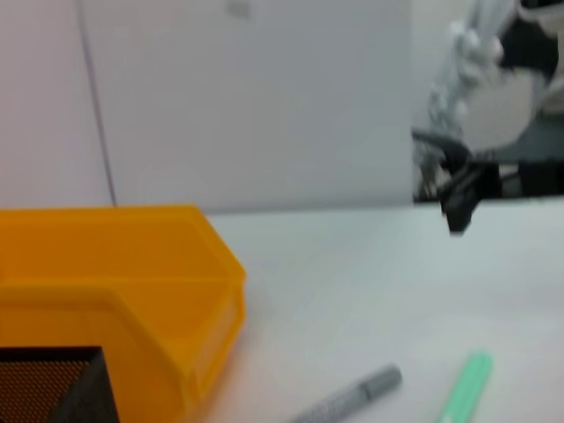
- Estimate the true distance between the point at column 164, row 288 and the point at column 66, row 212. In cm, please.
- 10.0cm
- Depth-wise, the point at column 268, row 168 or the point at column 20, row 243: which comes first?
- the point at column 20, row 243
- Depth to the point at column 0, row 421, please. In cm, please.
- 34.0cm
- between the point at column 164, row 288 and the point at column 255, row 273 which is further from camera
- the point at column 255, row 273
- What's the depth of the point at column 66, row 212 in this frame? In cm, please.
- 50.6cm
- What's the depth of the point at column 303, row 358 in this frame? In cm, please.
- 48.4cm
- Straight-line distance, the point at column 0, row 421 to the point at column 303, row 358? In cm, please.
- 22.1cm
